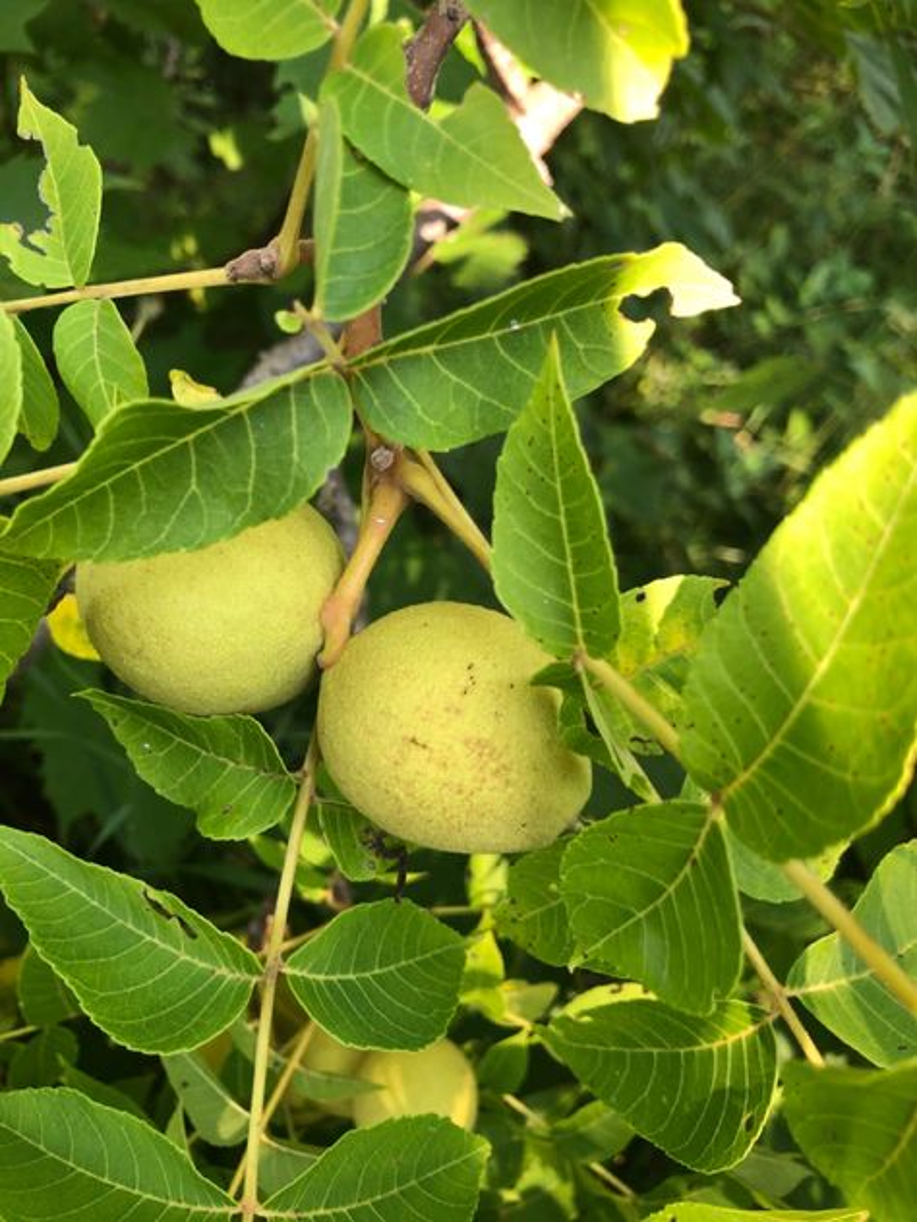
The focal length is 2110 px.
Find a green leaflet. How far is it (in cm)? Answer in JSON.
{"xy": [515, 339], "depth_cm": 40.9}
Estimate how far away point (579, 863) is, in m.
0.373
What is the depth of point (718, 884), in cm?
36.0
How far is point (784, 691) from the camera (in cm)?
34.2
